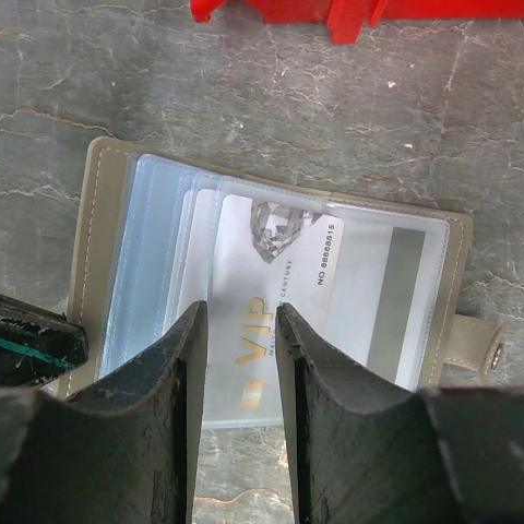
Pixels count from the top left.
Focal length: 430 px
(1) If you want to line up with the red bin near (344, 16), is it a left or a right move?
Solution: right
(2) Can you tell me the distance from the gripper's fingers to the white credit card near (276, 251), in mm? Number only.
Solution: 28
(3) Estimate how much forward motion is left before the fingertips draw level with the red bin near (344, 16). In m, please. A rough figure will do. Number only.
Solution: 0.08
